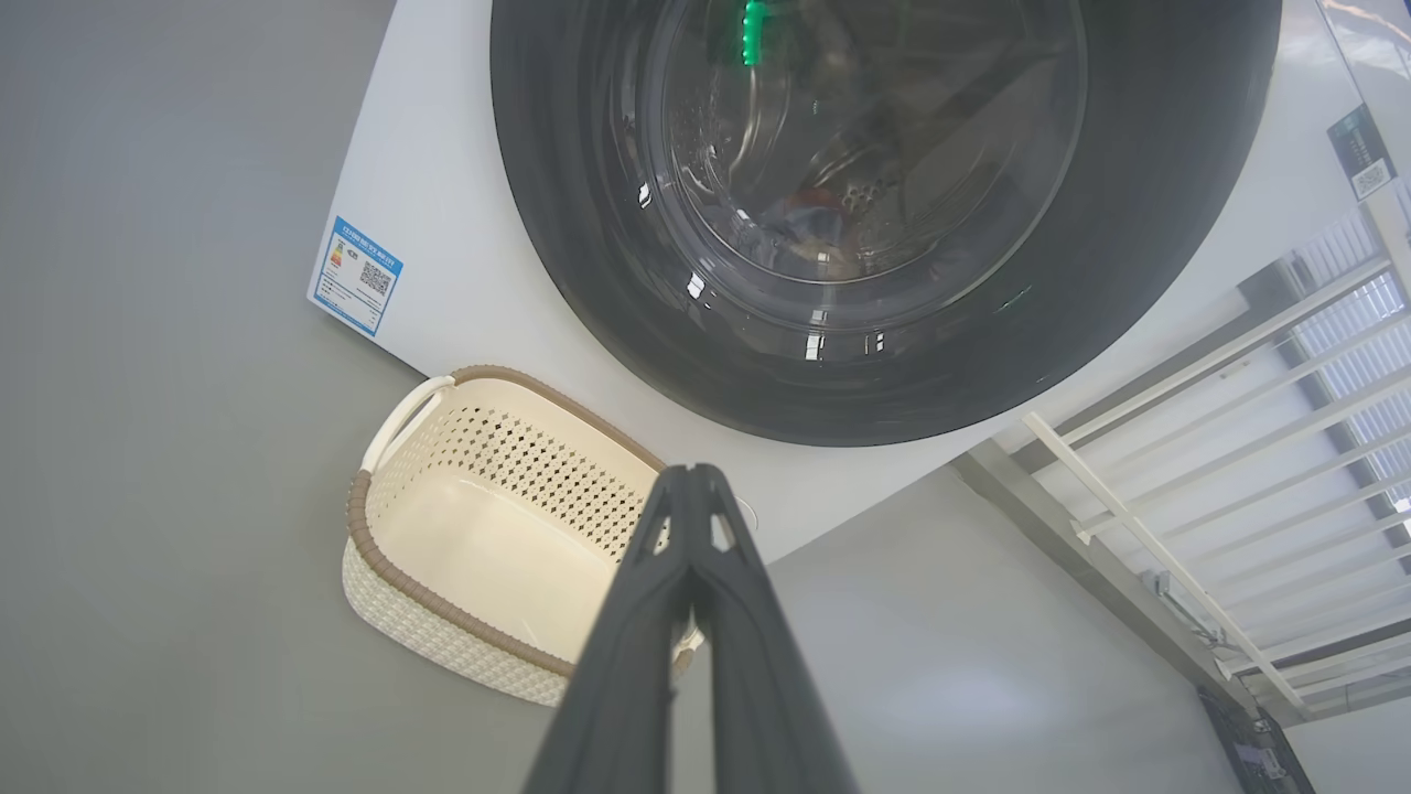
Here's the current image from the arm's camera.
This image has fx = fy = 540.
Q: Which has more distance from the camera: the basket @ 502,483 or the washing machine @ 800,218?
A: the basket
Q: Give me the width of the small white code sticker @ 359,271, please. (Unit: millimetres)
A: roughly 74 millimetres
Q: What's the camera depth reading for the small white code sticker @ 359,271? (Unit: millimetres)
A: roughly 491 millimetres
Q: Report the point-to-point distance between the basket @ 502,483 and the small white code sticker @ 359,271. (Unit: millimetres)
A: roughly 244 millimetres
